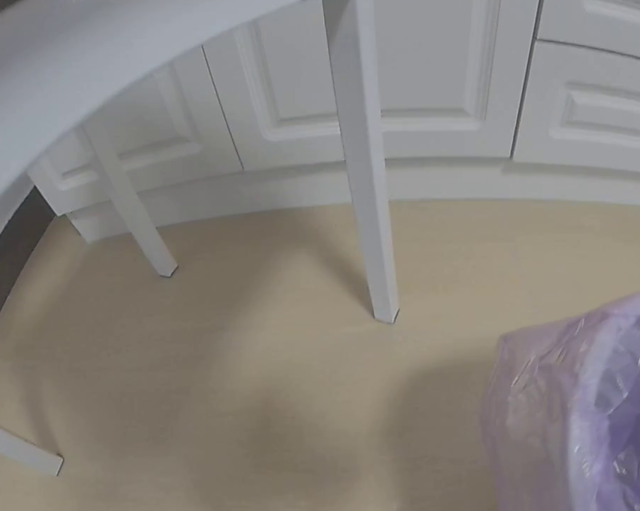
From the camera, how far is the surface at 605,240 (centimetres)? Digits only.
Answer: 46.9
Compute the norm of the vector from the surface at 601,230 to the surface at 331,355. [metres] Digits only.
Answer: 0.473
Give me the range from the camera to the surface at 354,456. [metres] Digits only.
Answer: 0.340
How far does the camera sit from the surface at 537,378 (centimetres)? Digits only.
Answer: 14.3
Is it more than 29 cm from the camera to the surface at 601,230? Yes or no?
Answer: Yes
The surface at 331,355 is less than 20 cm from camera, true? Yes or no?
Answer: No
